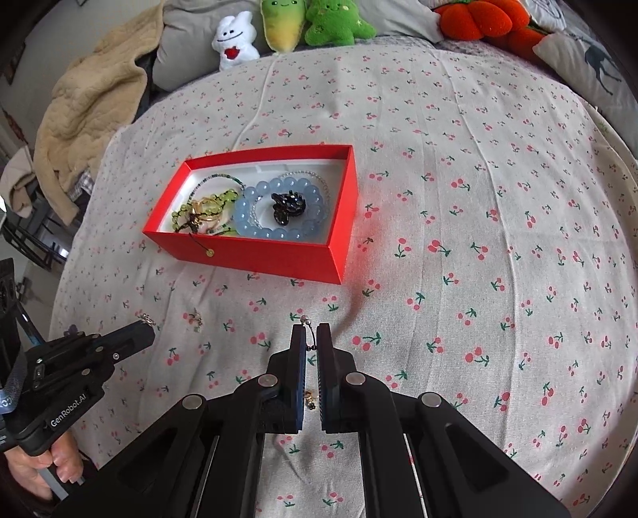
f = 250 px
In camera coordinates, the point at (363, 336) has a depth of 15.7 centimeters.
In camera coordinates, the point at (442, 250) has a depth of 16.8 centimeters.
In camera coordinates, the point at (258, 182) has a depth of 20.1 centimeters.
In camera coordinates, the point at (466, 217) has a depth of 17.3 centimeters.
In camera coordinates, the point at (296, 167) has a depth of 19.2 centimeters.
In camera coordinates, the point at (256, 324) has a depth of 18.2 centimeters.
